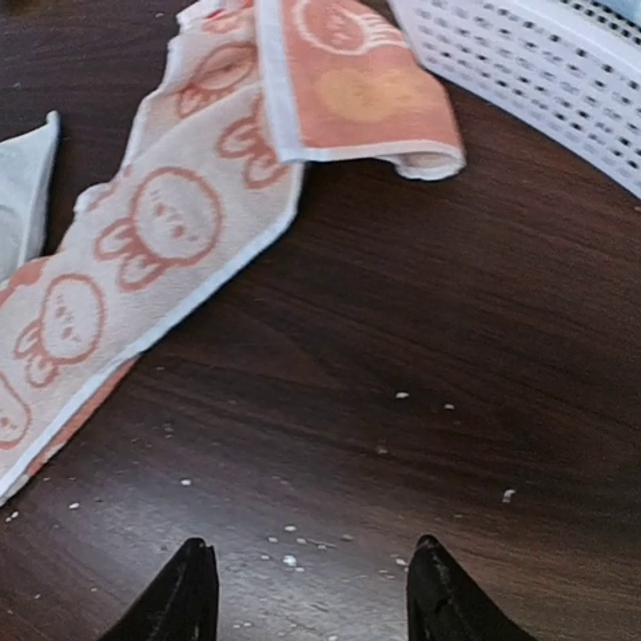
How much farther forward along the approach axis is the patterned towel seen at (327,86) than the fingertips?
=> Approx. 6.3in
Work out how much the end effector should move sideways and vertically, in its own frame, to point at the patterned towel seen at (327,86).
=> Right 0.4in and up 4.3in
